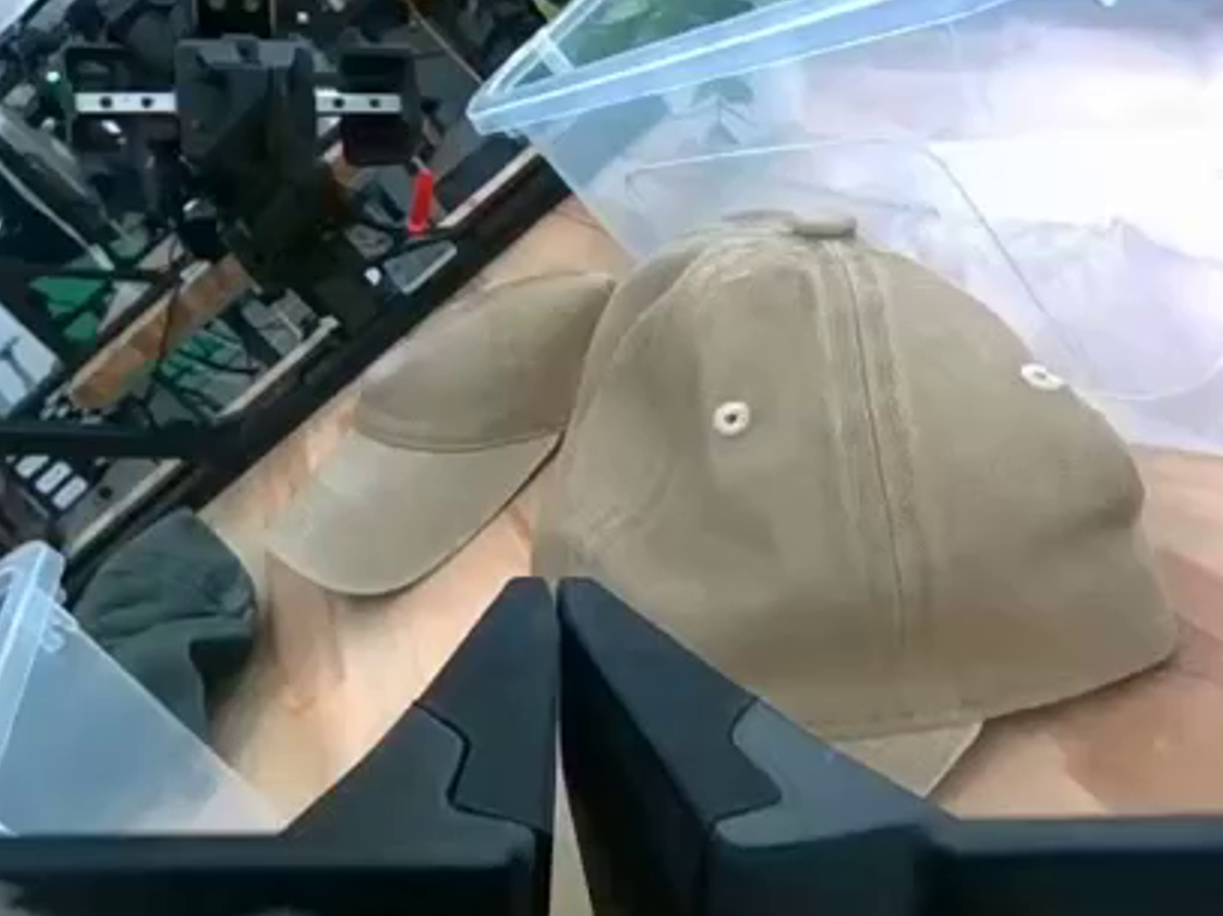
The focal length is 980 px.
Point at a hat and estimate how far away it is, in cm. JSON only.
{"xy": [845, 497], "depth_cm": 21.0}
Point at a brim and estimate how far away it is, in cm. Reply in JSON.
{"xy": [398, 503], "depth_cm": 46.8}
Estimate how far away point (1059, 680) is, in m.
0.213
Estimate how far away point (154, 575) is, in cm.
53.6
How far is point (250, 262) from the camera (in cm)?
67.5
